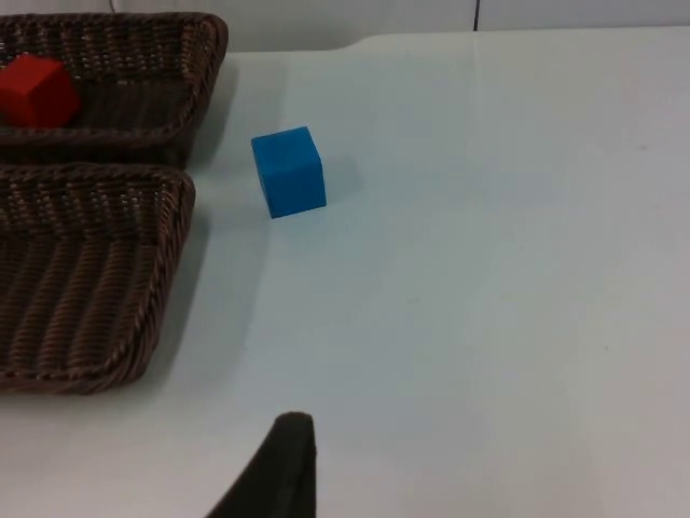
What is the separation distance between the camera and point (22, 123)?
1.991 feet

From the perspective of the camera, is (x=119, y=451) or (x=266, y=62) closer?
(x=119, y=451)

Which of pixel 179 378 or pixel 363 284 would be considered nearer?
pixel 179 378

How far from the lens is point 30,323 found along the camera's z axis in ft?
1.574

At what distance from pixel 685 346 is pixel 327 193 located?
0.977 feet

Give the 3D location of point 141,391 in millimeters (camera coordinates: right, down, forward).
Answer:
(-138, 78, 452)

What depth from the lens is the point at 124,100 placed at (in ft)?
2.115

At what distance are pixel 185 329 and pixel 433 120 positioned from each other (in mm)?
309

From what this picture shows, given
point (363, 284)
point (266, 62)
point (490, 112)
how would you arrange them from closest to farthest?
point (363, 284) → point (490, 112) → point (266, 62)

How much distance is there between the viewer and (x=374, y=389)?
1.447ft

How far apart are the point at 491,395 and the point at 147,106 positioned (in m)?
0.427

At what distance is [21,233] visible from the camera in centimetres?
53.6

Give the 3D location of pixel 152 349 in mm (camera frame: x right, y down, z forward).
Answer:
(-125, 47, 432)

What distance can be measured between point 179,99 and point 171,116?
0.026m

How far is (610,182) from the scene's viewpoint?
55.5cm

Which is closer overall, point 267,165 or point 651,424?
point 651,424

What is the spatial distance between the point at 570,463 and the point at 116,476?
10.99 inches

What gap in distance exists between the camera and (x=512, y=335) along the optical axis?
462 millimetres

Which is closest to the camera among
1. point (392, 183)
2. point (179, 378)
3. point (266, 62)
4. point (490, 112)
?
point (179, 378)

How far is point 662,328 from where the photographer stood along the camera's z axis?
18.06 inches

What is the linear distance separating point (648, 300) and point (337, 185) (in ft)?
0.863

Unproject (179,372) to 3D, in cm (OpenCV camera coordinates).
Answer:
(-11.5, 6.7, 46.0)

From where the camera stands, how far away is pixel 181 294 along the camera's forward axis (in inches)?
19.91
